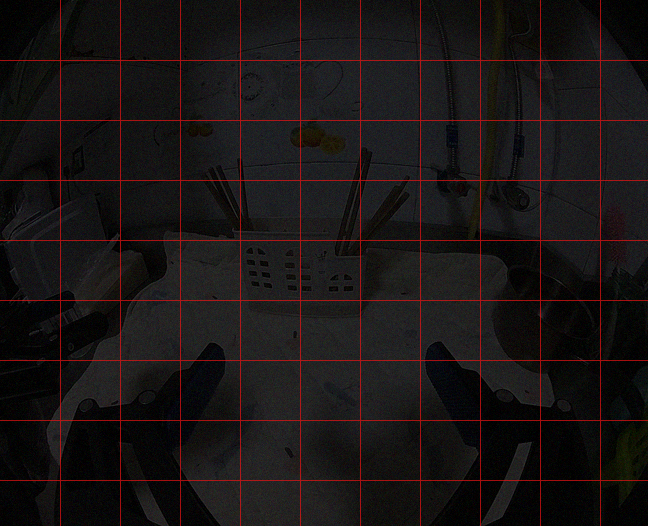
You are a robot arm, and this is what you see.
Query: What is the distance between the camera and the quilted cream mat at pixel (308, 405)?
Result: 25.4 cm
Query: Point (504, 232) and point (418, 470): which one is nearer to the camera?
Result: point (418, 470)
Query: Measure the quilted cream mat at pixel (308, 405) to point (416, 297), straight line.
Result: 27.2 cm
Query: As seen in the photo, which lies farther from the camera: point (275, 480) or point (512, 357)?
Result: point (512, 357)
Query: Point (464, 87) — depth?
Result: 29.5 cm
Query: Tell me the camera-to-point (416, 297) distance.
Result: 42.5 cm
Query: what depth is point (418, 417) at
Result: 22.9 cm
